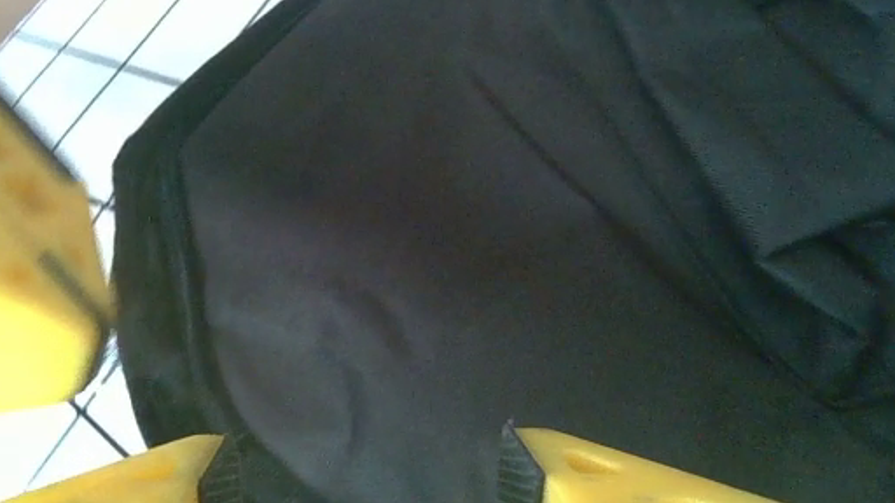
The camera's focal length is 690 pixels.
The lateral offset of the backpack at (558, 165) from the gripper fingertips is 2.5in to the right.
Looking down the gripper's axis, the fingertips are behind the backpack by 5.6in.
